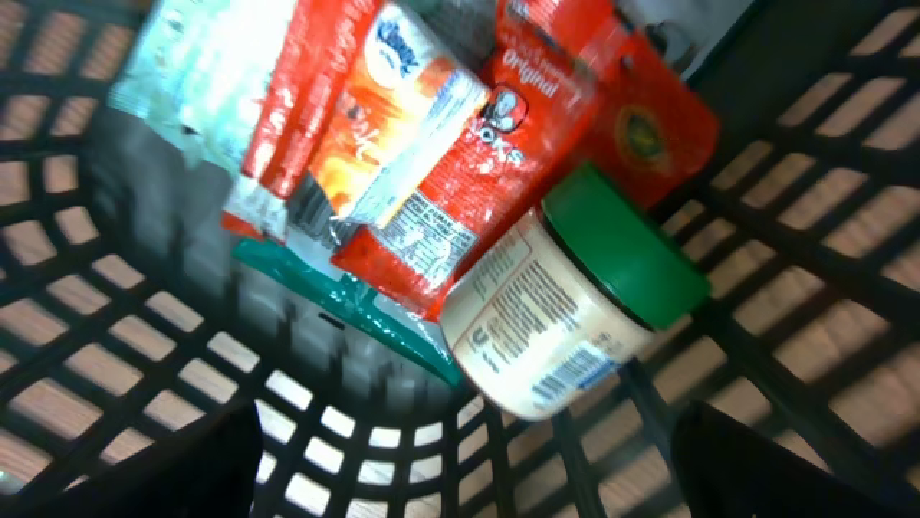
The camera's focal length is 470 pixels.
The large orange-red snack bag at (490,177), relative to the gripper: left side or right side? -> Going by the photo, right.
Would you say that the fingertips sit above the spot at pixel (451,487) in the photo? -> Yes.
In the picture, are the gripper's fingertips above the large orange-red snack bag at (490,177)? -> No.
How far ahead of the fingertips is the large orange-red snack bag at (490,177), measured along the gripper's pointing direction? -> Estimated 0.116 meters.
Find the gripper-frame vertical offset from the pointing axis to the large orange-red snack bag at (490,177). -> About 0.018 meters up.
